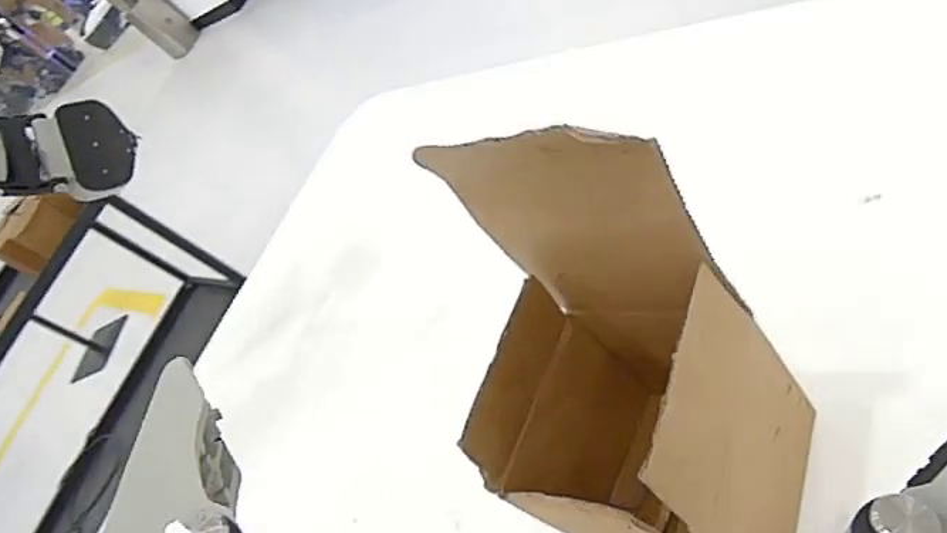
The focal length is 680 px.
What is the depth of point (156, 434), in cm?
10.6
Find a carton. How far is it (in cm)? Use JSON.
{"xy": [622, 390], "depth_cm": 31.5}
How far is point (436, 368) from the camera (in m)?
0.444
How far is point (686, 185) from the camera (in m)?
0.398
